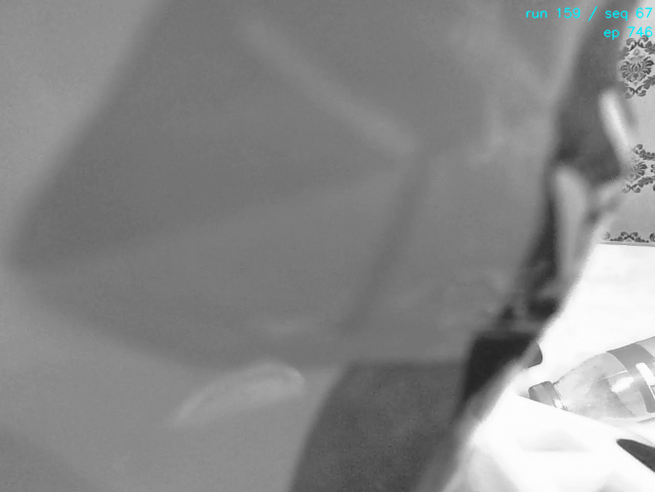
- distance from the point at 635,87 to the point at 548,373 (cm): 36.3
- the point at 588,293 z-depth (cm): 47.4
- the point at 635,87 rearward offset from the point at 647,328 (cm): 7.2
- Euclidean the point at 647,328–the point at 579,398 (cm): 13.5
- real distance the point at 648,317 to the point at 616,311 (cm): 2.8
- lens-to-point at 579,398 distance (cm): 34.8
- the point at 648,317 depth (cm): 42.2
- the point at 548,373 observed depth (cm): 40.6
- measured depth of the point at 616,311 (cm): 44.1
